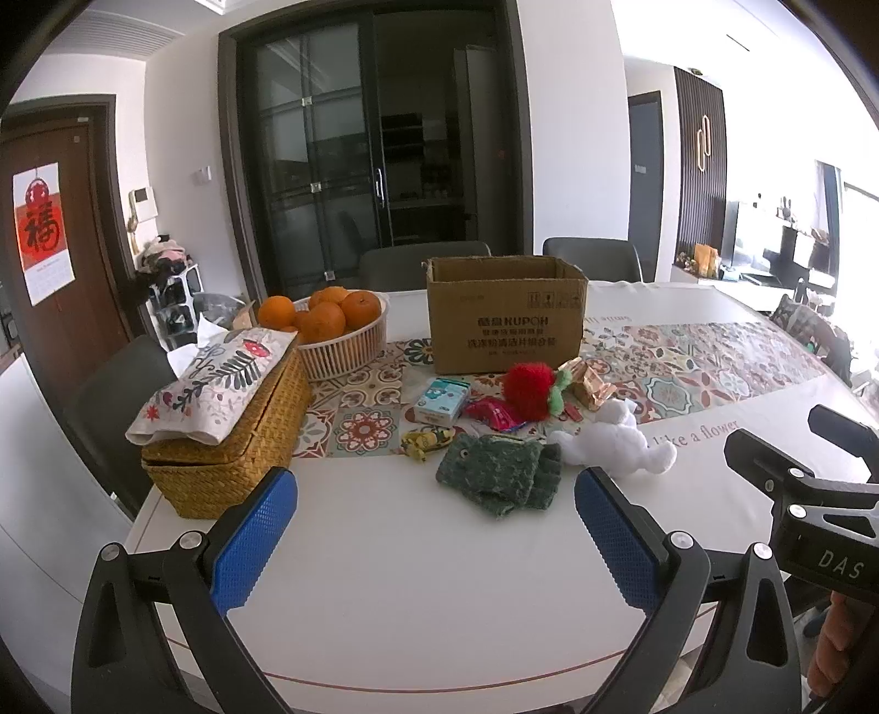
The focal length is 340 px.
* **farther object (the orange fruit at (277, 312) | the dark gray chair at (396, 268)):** dark gray chair
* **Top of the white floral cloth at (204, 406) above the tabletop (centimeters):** 15.5
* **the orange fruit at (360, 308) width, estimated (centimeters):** 6.1
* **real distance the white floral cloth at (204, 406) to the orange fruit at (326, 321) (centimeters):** 26.1
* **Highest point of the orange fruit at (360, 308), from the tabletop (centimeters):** 11.5
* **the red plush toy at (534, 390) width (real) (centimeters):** 7.8
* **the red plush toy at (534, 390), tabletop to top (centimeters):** 6.5
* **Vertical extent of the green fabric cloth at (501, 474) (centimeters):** 4.3
